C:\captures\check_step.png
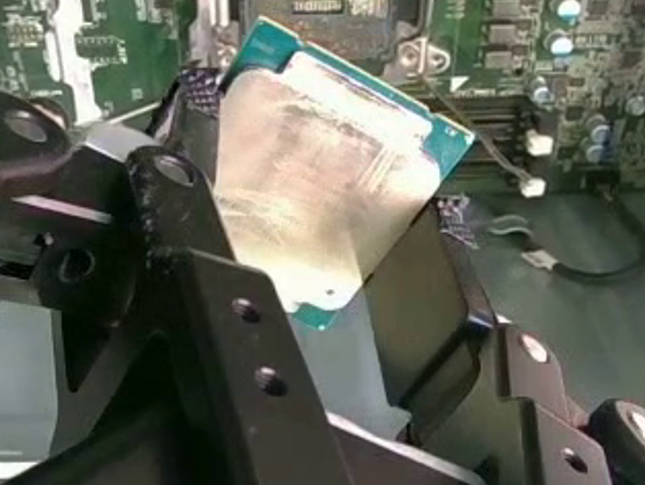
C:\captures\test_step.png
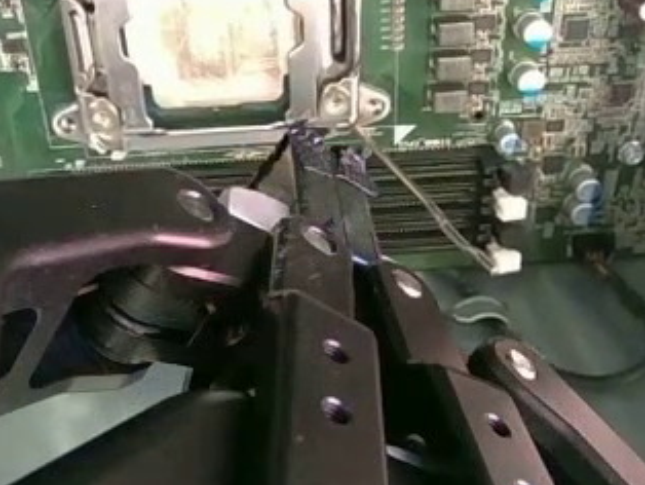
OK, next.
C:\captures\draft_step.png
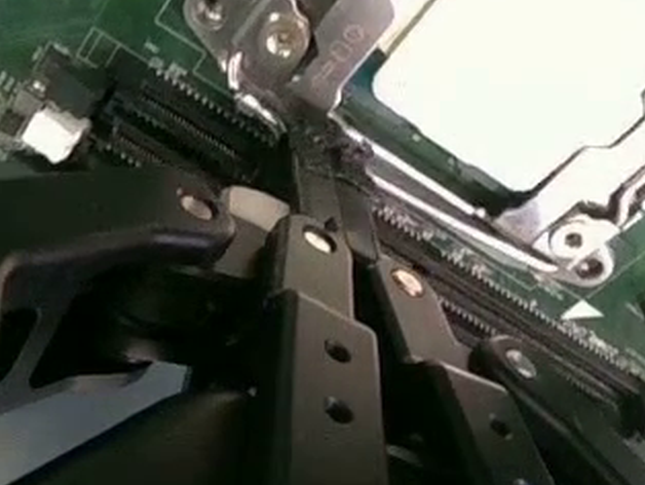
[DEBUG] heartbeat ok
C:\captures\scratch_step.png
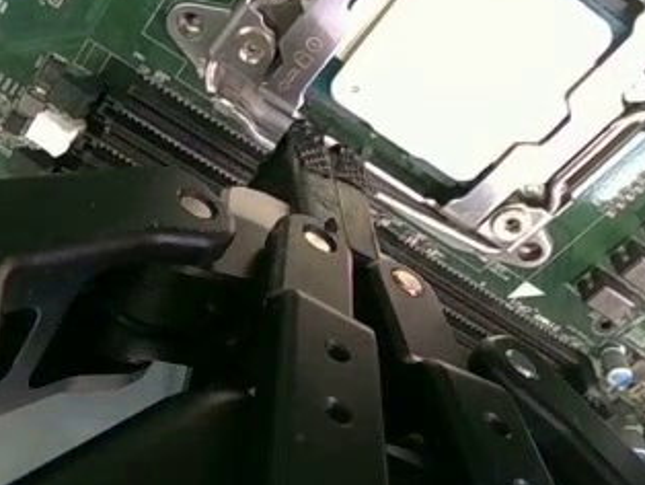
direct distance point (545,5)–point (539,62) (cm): 1.2
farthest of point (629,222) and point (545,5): point (629,222)
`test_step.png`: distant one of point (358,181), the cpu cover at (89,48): cpu cover at (89,48)
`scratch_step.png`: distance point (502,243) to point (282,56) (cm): 6.7
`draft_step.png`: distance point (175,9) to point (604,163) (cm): 8.2
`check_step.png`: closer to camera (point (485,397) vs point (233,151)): point (485,397)
